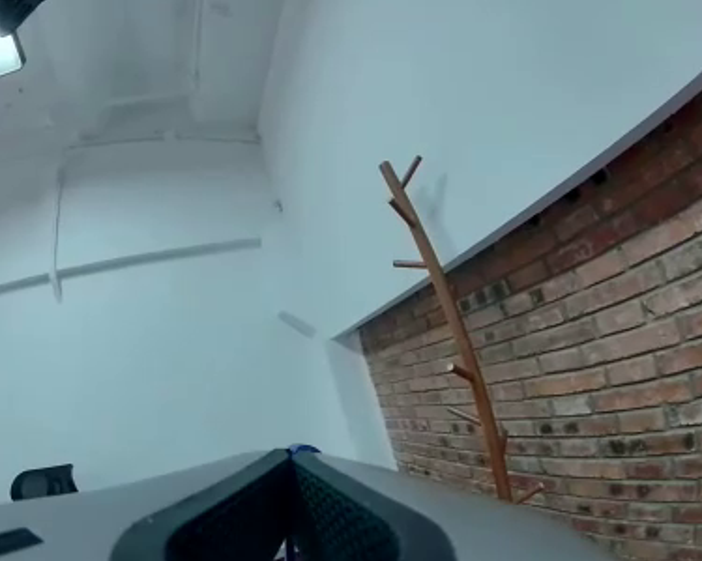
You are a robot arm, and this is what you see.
Which one is closer up, the spot at pixel (173, 432) or the spot at pixel (131, 83)?
=> spot at pixel (173, 432)
Which one is closer up, the spot at pixel (102, 408) or the spot at pixel (193, 180)?
=> spot at pixel (102, 408)
Which one is closer up, the spot at pixel (392, 257) or the spot at pixel (210, 92)?
=> spot at pixel (392, 257)
Tell me the distance between the spot at pixel (102, 408) and the spot at pixel (210, 92). [centimetres] Digits only.
=> 191
Give the depth of the spot at pixel (62, 419) relative to the camera. [centimetres] Digits only.
=> 76
Give me the direct distance from the spot at pixel (193, 180) to the spot at pixel (131, 83). [centimetres] Digits only.
=> 75
